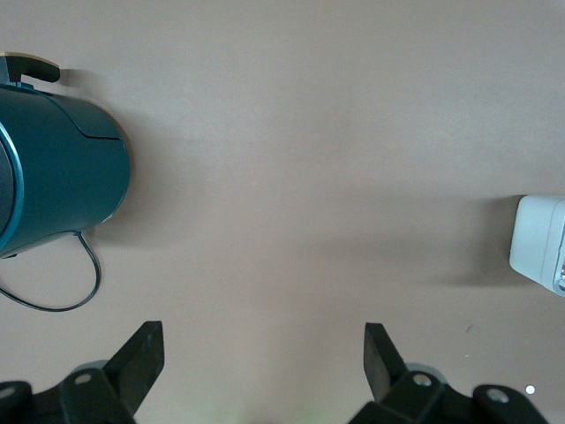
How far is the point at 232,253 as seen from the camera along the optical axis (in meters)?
0.63

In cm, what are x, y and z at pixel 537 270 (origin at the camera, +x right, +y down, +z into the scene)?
(40.8, 8.9, 54.9)

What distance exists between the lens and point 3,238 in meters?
0.36

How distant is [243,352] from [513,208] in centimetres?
57.1

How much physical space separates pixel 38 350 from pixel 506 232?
36.33 inches

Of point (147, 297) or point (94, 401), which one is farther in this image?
point (147, 297)

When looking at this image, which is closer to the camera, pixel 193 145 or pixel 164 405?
pixel 193 145

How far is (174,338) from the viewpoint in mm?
663

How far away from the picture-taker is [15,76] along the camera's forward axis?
0.46 m

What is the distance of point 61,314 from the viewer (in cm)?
65.4

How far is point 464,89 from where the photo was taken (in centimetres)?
57.9

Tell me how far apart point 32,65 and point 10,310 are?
0.46m

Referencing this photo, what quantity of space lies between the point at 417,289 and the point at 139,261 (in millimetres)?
523

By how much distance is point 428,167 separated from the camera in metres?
0.60

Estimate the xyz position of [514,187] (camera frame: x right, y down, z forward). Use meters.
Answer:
(0.410, -0.050, 0.607)

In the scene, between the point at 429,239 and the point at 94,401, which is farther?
the point at 429,239

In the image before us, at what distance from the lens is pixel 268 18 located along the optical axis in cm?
56.0

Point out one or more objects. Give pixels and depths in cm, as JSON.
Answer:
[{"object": "teal container", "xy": [57, 172], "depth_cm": 40.8}, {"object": "bin", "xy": [538, 243], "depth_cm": 54.6}]
